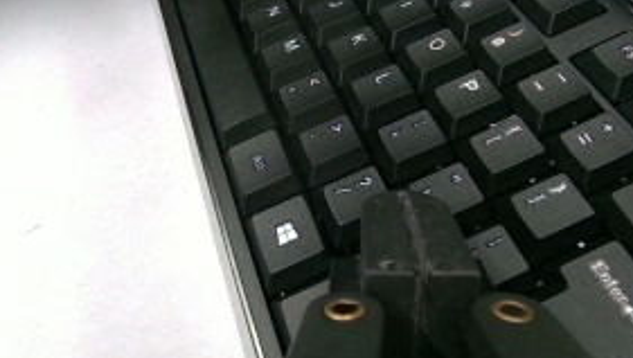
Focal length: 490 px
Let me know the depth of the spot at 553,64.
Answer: 13.0cm
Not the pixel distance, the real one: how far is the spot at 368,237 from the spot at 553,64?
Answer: 8.7cm
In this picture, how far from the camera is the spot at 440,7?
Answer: 15.1cm
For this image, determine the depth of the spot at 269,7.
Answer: 16.8cm
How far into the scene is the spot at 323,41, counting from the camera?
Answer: 15.6cm
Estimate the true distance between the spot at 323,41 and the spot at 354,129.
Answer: 3.5cm
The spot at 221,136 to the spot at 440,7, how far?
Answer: 7.8cm
